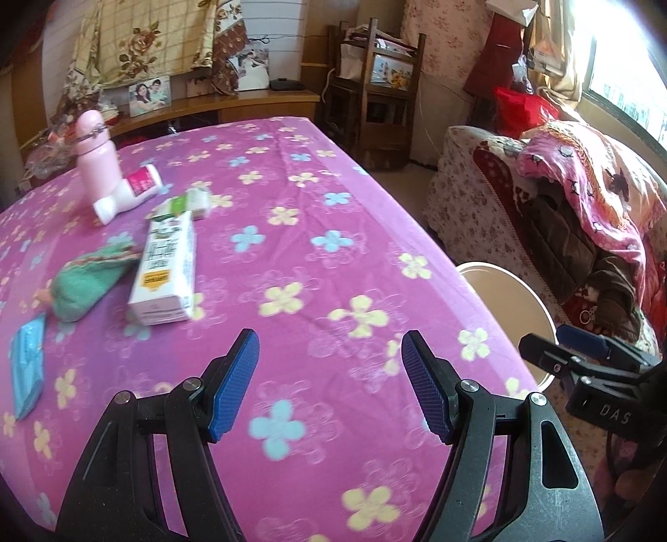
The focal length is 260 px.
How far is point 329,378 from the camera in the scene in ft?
0.596

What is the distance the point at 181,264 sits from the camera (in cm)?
19.4

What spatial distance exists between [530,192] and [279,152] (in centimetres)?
66.5

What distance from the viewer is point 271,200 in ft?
1.084

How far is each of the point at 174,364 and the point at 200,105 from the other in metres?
1.351

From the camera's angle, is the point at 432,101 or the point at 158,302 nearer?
the point at 158,302

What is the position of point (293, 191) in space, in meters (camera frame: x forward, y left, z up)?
(0.351, 0.052, 0.116)

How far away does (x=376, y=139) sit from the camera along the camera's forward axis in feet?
4.176

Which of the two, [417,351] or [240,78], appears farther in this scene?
[240,78]

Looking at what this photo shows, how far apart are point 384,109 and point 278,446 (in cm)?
165.8

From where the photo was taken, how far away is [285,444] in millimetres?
144

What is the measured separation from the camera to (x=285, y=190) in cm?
35.0

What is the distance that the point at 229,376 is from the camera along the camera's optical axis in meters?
0.082

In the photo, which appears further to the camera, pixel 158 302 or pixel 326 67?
pixel 326 67

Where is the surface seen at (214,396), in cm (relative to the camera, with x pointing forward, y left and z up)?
(7.0, 3.7, -4.0)

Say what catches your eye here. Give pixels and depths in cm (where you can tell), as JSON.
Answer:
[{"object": "small green-and-white packet", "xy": [187, 204], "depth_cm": 27.7}, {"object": "pink label", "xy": [142, 181], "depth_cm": 27.9}, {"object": "pink bottle", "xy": [95, 154]}, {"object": "white carton", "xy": [166, 270], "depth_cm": 18.2}, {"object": "green-dressed doll", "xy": [84, 283]}, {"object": "blue packet", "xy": [28, 366]}]

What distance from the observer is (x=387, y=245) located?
29.3 cm

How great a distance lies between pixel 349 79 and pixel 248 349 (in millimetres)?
1551
